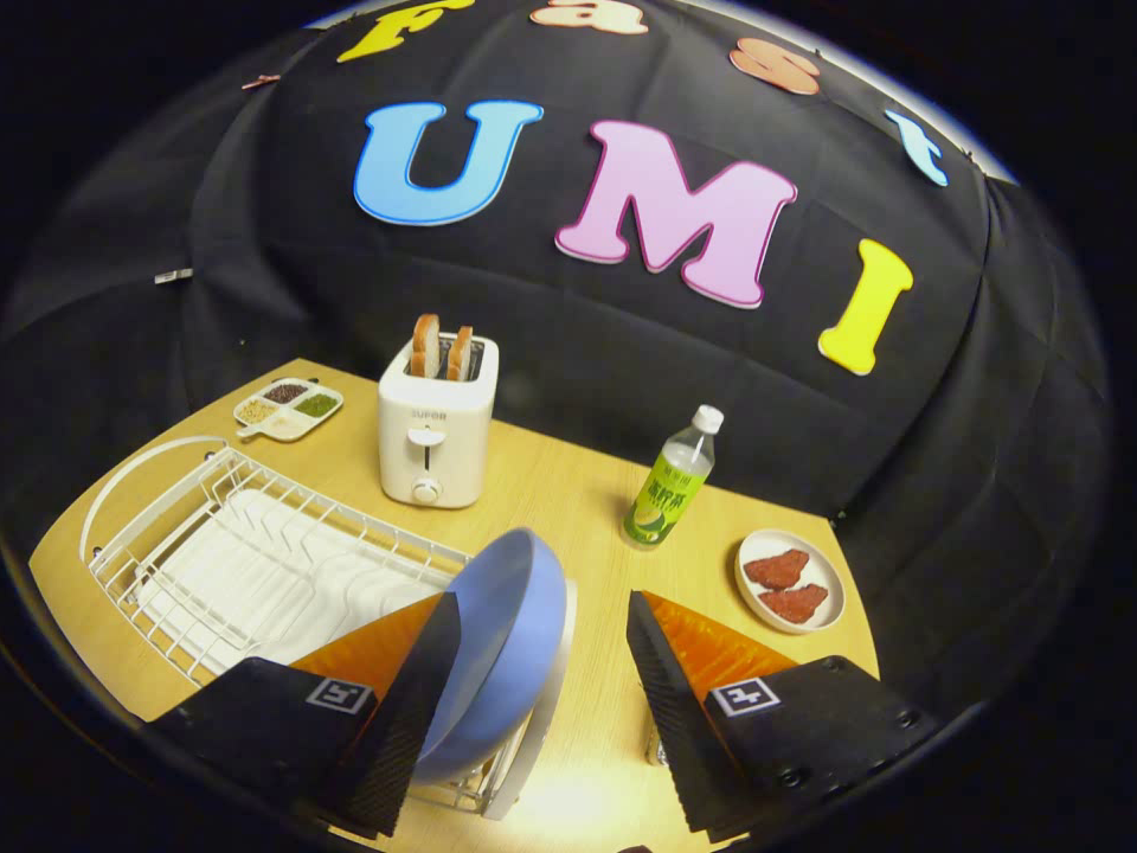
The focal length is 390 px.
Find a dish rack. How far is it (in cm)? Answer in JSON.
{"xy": [246, 570], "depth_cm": 27.4}
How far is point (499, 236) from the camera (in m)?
0.509
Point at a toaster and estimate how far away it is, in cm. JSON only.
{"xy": [431, 410], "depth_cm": 35.7}
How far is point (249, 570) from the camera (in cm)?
27.5
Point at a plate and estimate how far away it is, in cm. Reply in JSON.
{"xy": [768, 543], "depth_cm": 49.7}
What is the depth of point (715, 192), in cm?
42.7
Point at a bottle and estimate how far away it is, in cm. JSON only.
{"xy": [683, 463], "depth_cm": 38.7}
